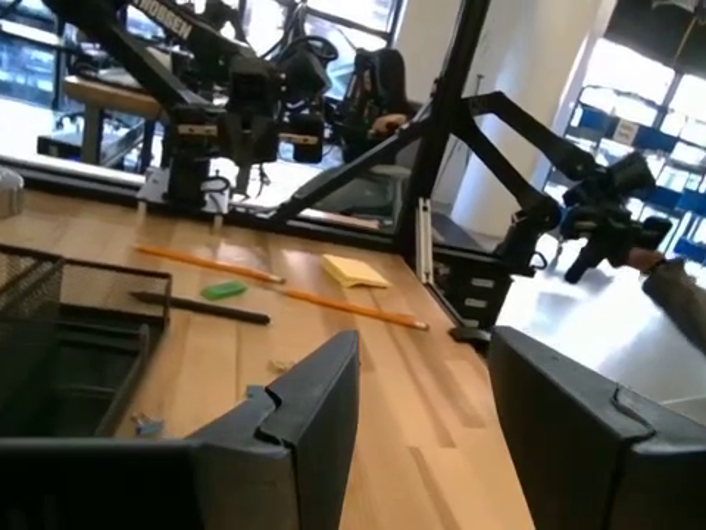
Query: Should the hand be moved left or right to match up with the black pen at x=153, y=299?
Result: Left.
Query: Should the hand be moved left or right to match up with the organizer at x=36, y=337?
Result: Left.
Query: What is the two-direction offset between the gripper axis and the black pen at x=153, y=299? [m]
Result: Shift 0.232 m left and 0.127 m down.
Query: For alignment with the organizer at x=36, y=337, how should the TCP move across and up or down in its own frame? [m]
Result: Move 0.225 m left and 0.083 m down.
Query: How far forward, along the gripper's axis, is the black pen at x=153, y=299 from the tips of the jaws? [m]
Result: 0.321 m along the approach axis.
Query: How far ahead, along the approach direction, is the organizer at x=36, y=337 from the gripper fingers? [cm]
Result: Roughly 16.1 cm.
